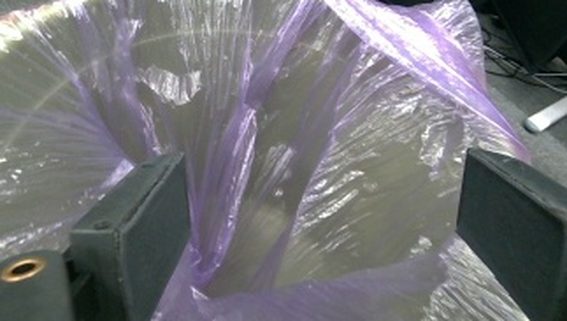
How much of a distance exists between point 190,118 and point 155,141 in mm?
22

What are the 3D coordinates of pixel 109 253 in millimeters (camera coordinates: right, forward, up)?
(-29, 65, -15)

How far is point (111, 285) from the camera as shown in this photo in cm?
6.6

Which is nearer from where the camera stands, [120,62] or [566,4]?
[120,62]

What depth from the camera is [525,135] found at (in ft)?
4.80

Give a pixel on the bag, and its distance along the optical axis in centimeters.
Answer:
[244, 149], 23.7 centimeters

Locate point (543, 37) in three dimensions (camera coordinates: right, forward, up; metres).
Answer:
(1.048, 1.486, 0.496)

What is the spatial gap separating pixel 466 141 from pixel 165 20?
0.15 m

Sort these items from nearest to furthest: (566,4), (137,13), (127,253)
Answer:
(127,253)
(137,13)
(566,4)

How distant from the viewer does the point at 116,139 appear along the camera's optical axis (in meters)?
0.19

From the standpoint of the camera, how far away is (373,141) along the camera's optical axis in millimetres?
186

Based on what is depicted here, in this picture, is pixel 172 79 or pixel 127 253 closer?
pixel 127 253

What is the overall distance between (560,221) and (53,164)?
6.30 inches

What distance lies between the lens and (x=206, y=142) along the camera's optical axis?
22.1 cm

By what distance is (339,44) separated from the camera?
20.6 centimetres

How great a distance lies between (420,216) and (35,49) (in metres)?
0.17

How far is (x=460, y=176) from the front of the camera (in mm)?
159

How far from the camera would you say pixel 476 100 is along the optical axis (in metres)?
0.16
